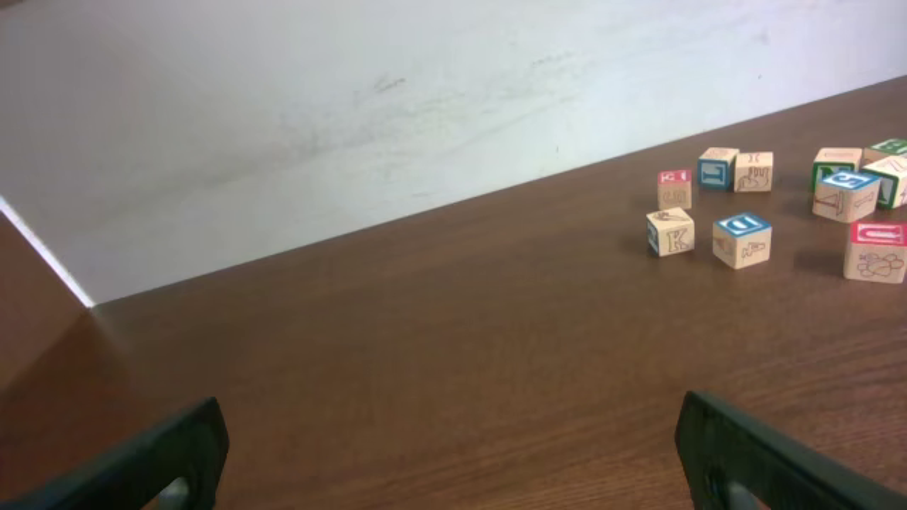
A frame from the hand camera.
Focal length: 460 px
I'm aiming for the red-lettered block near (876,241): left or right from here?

My answer: right.

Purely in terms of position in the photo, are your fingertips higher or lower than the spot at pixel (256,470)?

In the photo, the fingertips appear higher than the spot at pixel (256,470).

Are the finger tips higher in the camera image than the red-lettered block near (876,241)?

No.

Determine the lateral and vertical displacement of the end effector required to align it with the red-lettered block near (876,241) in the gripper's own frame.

Move 28.5 centimetres to the right and 5.4 centimetres down.

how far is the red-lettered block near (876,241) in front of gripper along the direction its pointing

That'd be 21.0 centimetres.

